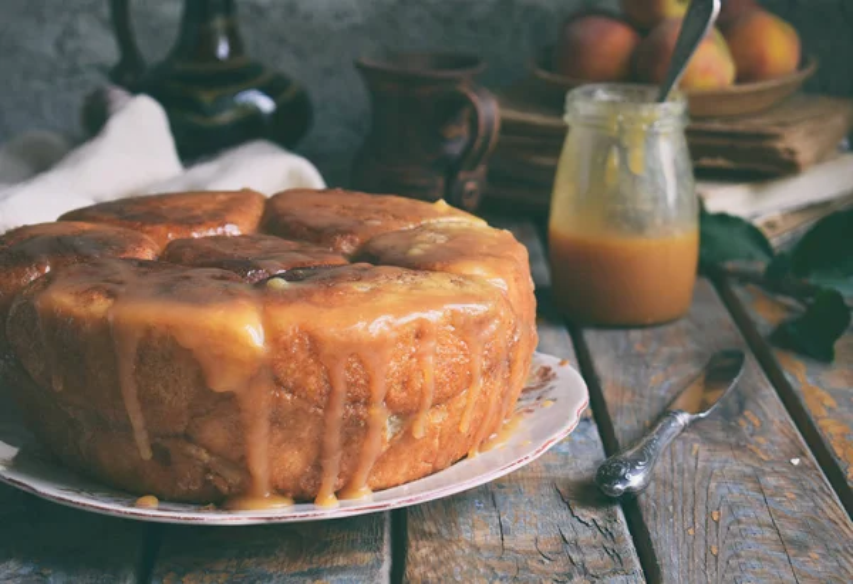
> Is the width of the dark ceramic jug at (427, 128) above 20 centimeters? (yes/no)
No.
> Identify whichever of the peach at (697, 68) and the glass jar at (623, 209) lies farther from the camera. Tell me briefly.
I think the peach.
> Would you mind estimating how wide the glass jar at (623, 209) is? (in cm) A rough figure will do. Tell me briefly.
Close to 7 centimeters.
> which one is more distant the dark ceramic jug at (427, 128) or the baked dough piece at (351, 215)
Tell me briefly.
I'd go with the dark ceramic jug.
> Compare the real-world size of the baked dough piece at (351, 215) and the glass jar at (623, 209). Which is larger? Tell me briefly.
The glass jar is bigger.
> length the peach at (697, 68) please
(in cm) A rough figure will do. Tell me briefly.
around 6 centimeters
